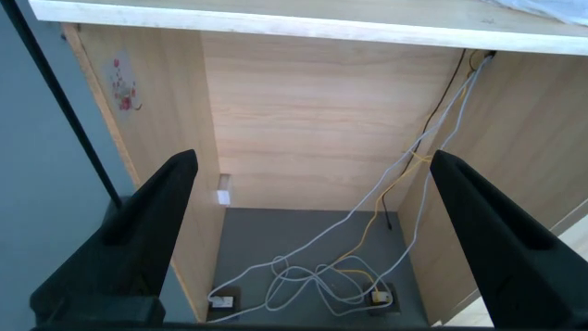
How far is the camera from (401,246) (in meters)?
1.092

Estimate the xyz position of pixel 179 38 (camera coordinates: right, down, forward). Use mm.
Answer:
(-196, -216, 517)

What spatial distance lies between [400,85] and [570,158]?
382 millimetres

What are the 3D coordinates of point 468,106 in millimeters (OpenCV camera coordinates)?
(445, -151, 769)

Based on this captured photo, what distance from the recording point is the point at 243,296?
94.3cm

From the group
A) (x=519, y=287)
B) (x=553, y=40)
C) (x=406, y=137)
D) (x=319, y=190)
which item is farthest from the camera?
(x=319, y=190)

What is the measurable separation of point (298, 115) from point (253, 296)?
0.581 meters

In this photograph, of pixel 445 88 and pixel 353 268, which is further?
pixel 353 268

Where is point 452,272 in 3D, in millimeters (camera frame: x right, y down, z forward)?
(450, 304, 844)

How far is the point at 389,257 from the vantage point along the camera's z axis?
1.063m

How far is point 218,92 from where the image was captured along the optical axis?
0.733 metres

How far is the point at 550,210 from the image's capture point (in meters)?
0.559

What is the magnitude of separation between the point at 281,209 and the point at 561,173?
811 millimetres

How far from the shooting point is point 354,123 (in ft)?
2.812

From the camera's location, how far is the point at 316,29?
29.2cm

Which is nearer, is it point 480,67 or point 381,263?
point 480,67

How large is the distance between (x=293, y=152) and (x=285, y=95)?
0.676ft

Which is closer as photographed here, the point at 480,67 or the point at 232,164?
the point at 480,67

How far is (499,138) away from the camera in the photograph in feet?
2.204

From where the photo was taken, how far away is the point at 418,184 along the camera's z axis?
39.90 inches

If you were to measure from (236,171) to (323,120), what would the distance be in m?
0.324

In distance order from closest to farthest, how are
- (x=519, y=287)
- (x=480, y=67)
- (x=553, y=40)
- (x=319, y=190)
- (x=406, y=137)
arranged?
(x=519, y=287), (x=553, y=40), (x=480, y=67), (x=406, y=137), (x=319, y=190)

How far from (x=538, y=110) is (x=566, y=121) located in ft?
0.191
